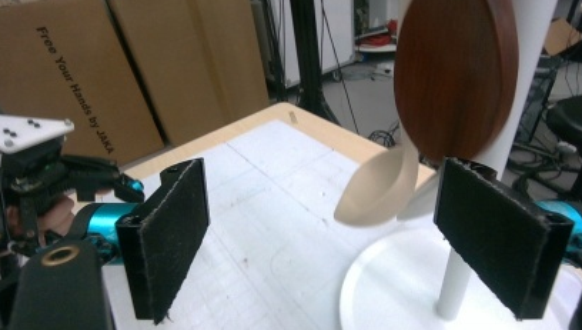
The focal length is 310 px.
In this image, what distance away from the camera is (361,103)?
219.5 cm

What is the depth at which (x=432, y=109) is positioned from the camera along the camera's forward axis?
0.164 m

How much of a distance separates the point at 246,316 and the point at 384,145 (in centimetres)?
147.8

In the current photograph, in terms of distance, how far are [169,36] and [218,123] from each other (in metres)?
0.601

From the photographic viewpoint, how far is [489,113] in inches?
5.35

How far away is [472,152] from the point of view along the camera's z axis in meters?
0.150

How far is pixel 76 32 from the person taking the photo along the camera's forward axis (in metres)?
1.514

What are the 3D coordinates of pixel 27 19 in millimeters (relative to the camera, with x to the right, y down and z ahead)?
(-1199, -663, 1396)

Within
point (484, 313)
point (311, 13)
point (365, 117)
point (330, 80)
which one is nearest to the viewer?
point (484, 313)

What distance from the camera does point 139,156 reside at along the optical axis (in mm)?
1934

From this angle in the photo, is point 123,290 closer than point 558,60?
Yes

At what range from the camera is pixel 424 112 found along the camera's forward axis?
17.0 centimetres

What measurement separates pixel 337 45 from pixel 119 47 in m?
1.516

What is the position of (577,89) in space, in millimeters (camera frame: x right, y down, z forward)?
(1687, -446, 1822)

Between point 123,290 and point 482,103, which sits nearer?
point 482,103

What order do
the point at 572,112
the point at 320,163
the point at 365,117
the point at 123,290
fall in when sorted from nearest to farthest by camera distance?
the point at 123,290, the point at 320,163, the point at 572,112, the point at 365,117

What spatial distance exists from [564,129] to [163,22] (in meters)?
1.779

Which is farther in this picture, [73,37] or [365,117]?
[365,117]

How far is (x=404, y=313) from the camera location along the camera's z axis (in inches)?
11.90

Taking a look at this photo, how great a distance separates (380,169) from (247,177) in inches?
12.01

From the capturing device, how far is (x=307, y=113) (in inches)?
29.48

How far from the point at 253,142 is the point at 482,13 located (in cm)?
54.2

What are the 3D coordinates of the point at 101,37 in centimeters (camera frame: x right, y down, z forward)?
(-97.7, -65.7, 158.4)
